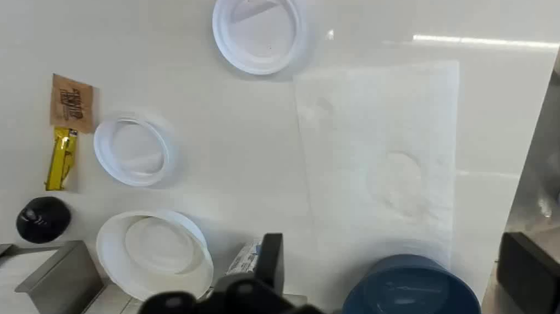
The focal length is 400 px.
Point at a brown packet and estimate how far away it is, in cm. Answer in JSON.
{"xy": [71, 93], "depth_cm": 49.4}
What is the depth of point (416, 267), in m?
0.517
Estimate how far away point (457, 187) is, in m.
0.498
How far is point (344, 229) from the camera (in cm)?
54.5
